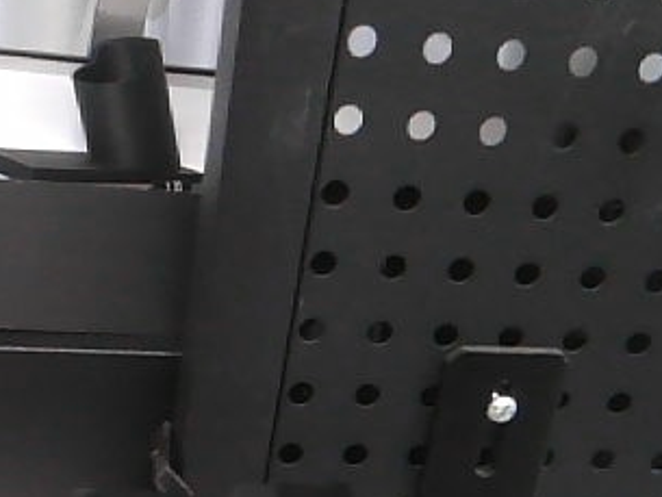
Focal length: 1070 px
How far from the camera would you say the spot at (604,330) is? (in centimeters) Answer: Roughly 25.6cm from the viewpoint.
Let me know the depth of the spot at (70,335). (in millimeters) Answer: Its depth is about 266mm.
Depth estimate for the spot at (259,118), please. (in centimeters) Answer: It's about 21.6cm away.
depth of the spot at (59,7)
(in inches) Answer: Roughly 37.4in from the viewpoint.
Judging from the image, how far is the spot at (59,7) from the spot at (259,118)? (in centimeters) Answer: Roughly 79.2cm.
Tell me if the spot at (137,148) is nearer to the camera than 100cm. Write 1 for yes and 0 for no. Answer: 1
